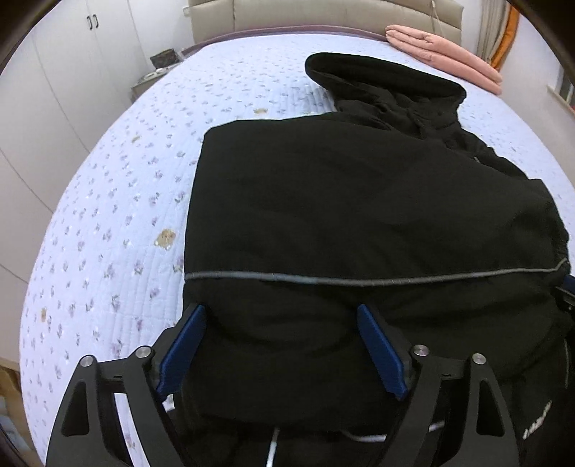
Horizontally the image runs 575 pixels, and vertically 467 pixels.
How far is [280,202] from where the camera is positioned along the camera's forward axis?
129mm

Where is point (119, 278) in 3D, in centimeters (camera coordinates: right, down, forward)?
(-15.5, 3.0, 16.4)

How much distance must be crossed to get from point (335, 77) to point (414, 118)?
13.3 cm

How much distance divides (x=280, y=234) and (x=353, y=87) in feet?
0.896

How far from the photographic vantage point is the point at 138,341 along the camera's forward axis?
13.7 centimetres

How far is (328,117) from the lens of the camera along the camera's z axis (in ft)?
0.661

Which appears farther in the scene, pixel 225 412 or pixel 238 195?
pixel 238 195

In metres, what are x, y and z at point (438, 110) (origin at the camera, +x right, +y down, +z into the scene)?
(0.237, -0.211, 0.237)

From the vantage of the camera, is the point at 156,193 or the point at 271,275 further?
the point at 156,193

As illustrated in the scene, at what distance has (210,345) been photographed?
4.10 inches

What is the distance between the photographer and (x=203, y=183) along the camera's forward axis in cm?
14.5

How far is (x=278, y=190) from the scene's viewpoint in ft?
0.434

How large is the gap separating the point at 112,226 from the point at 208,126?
18.9 cm

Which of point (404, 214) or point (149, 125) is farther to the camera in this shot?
point (149, 125)

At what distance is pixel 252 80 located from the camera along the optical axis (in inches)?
14.55

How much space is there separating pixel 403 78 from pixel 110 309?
1.615ft

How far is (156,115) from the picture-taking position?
1.072 feet

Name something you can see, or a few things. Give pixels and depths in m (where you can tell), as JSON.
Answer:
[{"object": "folded pink blanket", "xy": [442, 50]}, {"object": "beige headboard", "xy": [323, 14]}, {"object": "nightstand", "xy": [143, 87], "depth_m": 1.025}, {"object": "black hooded jacket", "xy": [341, 200], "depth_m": 0.127}]
